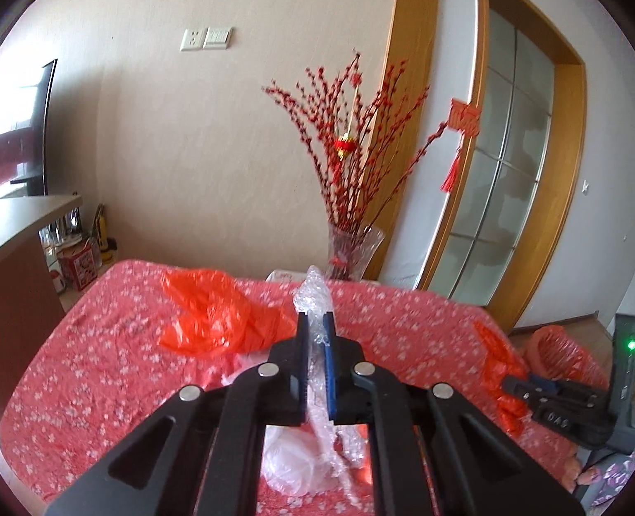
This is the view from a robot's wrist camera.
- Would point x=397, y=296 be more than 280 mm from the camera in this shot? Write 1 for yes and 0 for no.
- 1
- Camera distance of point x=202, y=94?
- Close to 622 mm.
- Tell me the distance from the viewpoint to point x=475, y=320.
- 375 mm or so.
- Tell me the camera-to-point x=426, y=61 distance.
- It's about 606 mm away.
